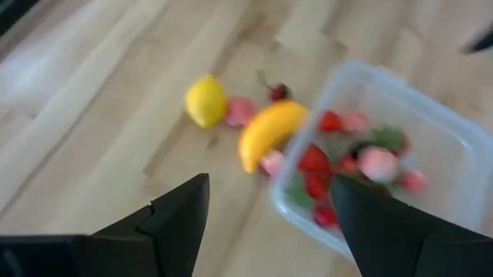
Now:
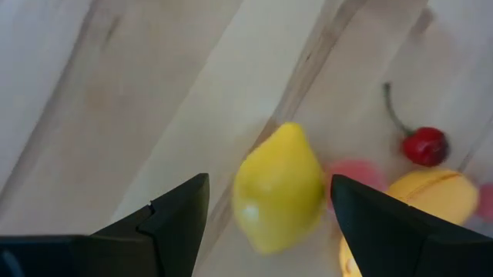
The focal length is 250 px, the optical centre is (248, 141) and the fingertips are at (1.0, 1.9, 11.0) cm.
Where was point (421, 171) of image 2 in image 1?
[279, 104]
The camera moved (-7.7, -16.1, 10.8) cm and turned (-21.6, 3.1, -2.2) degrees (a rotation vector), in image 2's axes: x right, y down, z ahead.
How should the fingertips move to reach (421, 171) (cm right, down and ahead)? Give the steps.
In image 1: (279, 104)
Lens distortion: small
Corrected for the turn = (279, 104) rotated by (21.6, -3.1, 2.2) degrees = (272, -2)
Shift in y = -2 - 171 = -173 px
Pixels from centre = -2 - 141 = -143 px
Depth = (focal length * move down - pixels from centre * move ahead) / shift = (250 * (-16.1) - (-143) * 10.8) / (-173) = (-4025 - (-1544.4)) / (-173) = -2480.6 / (-173) = 14.3 cm
Right of the camera = (x - centre x) * depth / focal length = (421 - 248) * 14.3 / 250 = 9.9 cm
Down from the camera = (y - centre y) * depth / focal length = (171 - 141) * 14.3 / 250 = 1.7 cm
Offset = (right, down, depth) - fingertips = (9.9, 1.7, 14.3) - (1.0, 1.9, 11.0) = (8.9, -0.2, 3.3) cm
Between the fingers? no
